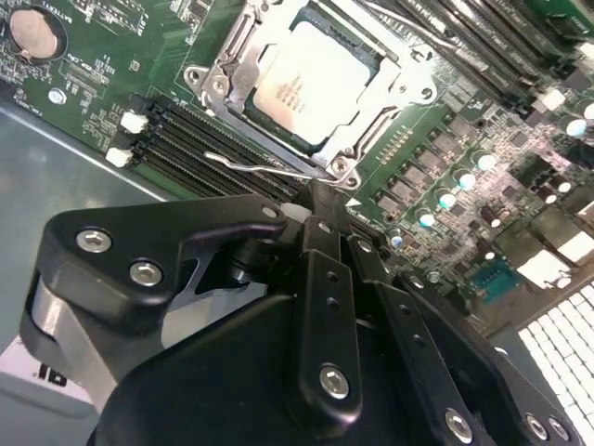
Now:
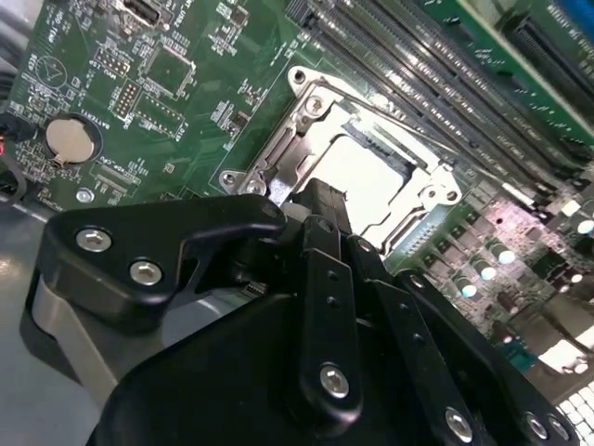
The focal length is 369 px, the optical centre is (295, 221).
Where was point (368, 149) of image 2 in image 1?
[332, 37]
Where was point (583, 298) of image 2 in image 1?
[574, 212]
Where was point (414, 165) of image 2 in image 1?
[383, 57]
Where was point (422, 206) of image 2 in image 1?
[395, 105]
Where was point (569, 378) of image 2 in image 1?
[551, 293]
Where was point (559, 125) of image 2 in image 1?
[541, 0]
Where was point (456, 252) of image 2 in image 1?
[432, 157]
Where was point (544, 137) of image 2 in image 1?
[530, 23]
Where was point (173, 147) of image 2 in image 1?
[136, 42]
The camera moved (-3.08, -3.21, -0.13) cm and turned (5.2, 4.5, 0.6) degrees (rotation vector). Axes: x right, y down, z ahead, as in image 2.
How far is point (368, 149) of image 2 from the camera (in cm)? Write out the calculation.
Match in image 1: (332, 37)
Lens distortion: small
With the camera's turn undone = (332, 37) rotated by (-5.2, -4.5, -0.6) degrees = (300, 78)
Shift in y = 78 - 149 = -71 px
Pixels from centre = 78 - 221 = -143 px
Depth = (focal length * move down - pixels from centre * move ahead) / shift = (369 * (-3.21) - (-143) * (-0.13)) / (-71) = (-1184.49 - 18.59) / (-71) = -1203.08 / (-71) = 16.9 cm
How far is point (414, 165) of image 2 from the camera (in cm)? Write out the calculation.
Match in image 1: (383, 57)
Lens distortion: small
With the camera's turn undone = (383, 57) rotated by (-5.2, -4.5, -0.6) degrees = (349, 97)
Shift in y = 97 - 165 = -68 px
Pixels from centre = 97 - 221 = -124 px
Depth = (focal length * move down - pixels from centre * move ahead) / shift = (369 * (-3.21) - (-124) * (-0.13)) / (-68) = (-1184.49 - 16.12) / (-68) = -1200.61 / (-68) = 17.7 cm
